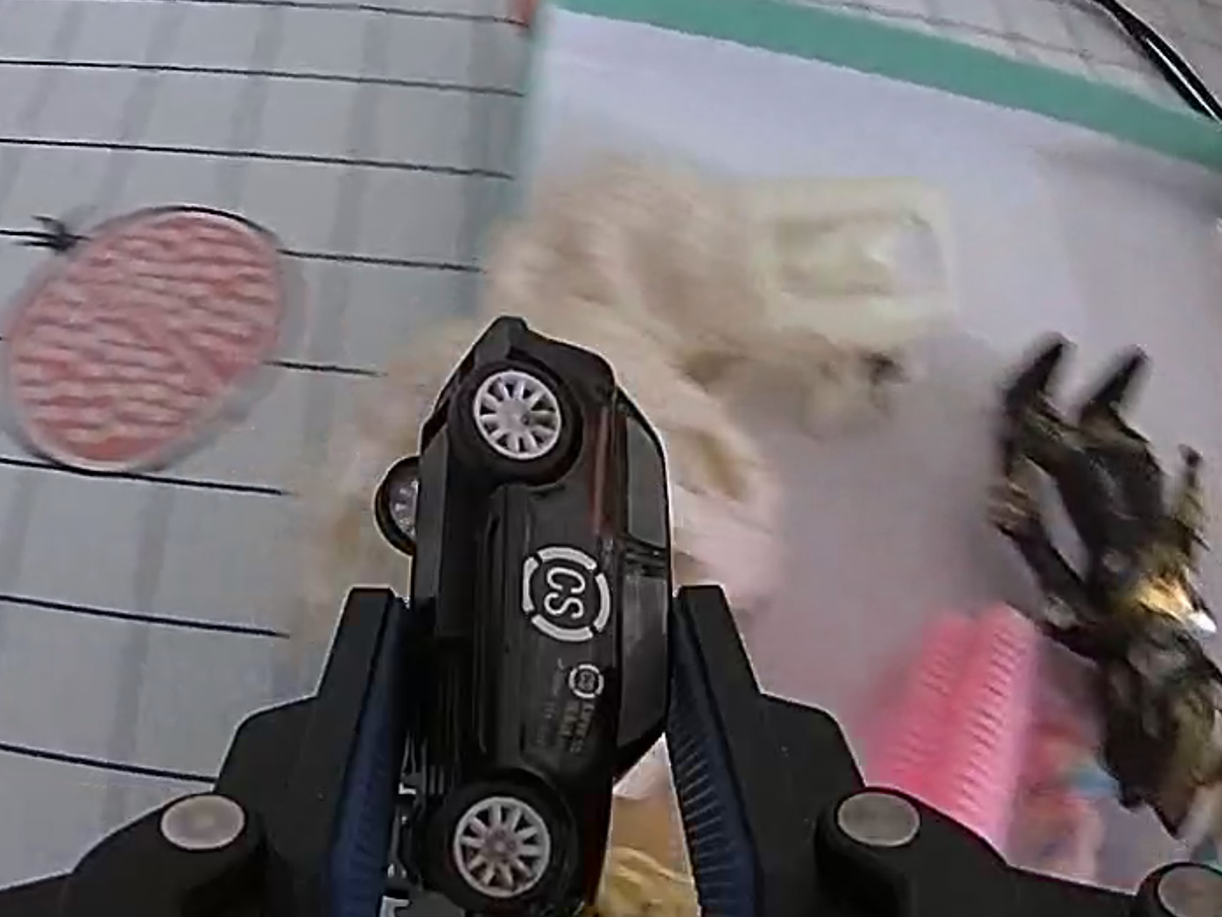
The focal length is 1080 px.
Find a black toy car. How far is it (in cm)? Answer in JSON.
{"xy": [531, 666], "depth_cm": 10.2}
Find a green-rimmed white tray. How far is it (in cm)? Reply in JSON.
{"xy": [898, 41], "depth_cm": 27.1}
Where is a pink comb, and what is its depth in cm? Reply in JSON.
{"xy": [959, 698], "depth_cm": 17.1}
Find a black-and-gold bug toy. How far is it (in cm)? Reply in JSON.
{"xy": [1124, 578], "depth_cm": 18.3}
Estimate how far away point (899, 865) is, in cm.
7.2
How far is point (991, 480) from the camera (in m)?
0.228
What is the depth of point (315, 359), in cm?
22.8
